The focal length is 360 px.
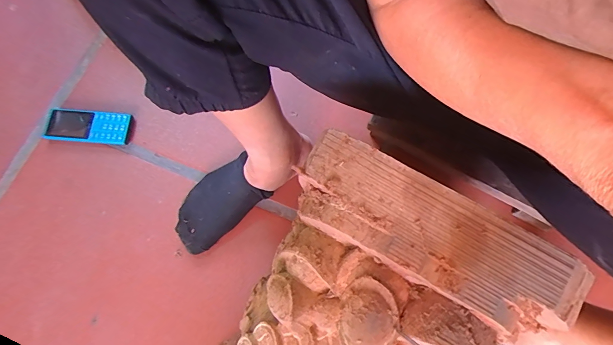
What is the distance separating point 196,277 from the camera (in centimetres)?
51.0

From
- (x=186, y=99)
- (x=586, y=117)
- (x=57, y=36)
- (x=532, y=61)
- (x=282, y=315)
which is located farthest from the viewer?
(x=57, y=36)

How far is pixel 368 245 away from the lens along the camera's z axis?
0.244 metres

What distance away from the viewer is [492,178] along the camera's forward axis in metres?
0.476

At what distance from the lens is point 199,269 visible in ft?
1.683

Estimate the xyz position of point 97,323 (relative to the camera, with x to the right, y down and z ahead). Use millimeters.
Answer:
(-283, 204, 489)

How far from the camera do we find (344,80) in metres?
0.301

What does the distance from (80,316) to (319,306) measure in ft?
1.347

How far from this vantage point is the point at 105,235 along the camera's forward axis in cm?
52.7

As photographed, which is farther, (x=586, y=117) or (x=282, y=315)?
(x=282, y=315)

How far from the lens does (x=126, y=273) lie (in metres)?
0.512

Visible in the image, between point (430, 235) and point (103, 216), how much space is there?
0.484 meters

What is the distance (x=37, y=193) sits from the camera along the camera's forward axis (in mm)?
545

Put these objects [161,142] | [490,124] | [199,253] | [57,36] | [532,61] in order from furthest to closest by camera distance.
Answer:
[57,36], [161,142], [199,253], [490,124], [532,61]

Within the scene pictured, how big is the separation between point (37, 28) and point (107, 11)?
1.956 ft

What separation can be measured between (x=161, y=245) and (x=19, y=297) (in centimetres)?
19.4

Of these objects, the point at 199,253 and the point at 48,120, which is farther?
the point at 48,120

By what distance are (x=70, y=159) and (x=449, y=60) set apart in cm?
57.0

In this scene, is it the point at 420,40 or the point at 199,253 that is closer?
the point at 420,40

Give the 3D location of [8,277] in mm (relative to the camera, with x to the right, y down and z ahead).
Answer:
(-411, 145, 499)

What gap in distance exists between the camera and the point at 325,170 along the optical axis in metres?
0.253

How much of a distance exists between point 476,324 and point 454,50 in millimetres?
171

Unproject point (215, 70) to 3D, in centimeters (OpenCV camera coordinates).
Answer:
(-6.5, -7.3, 25.9)
